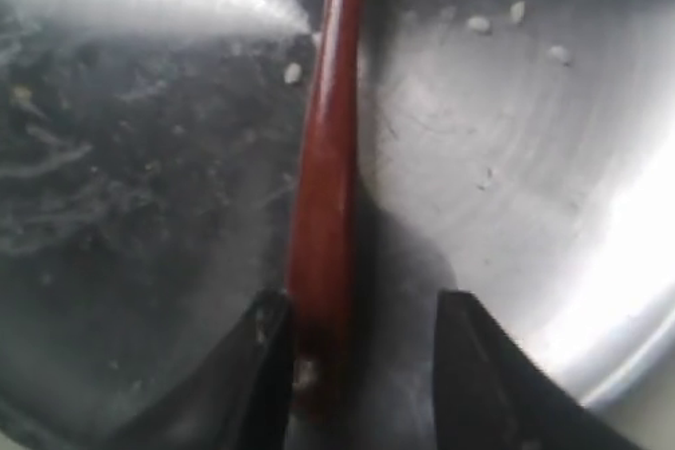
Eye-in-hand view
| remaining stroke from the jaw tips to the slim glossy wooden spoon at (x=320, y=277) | 1.7 centimeters |
